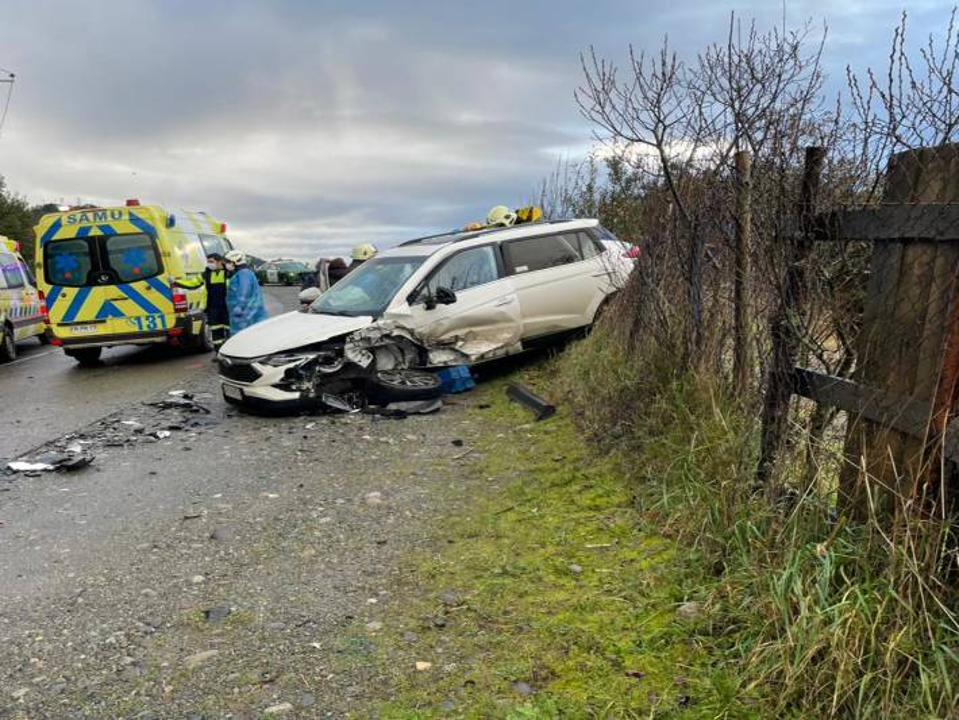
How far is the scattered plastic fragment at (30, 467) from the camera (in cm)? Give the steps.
Edges: (6, 466), (54, 468)
True span ≈ 38.1 cm
Apparent span = sqrt((54 - 6)^2 + (468 - 466)^2) = 48 px
Focal length ≈ 740 px
Depth = focal length * true span / apparent span = 740 * 38.1 / 48 = 587.4 cm
